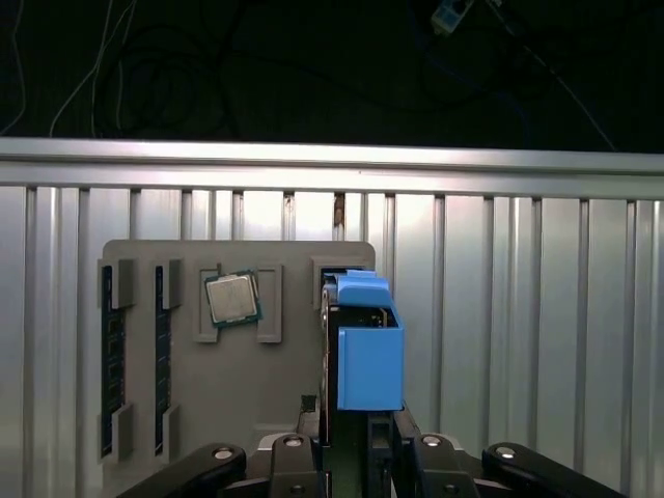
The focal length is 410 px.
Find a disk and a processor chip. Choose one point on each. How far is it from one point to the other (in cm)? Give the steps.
Disk: at (368, 348), depth: about 12.1 cm
Processor chip: at (230, 299), depth: about 30.1 cm
Offset across the image: about 8.5 cm
Depth offset = 30.1 - 12.1 = 18.0 cm
Straight-line distance = sqrt(offset across the image^2 + depth offset^2) = sqrt(8.5^2 + 18.0^2) = 19.9 cm
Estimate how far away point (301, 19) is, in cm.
113.9
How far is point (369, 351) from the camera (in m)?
0.121
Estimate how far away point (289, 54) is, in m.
1.141
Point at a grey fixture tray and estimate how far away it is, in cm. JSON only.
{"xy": [279, 398], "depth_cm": 31.4}
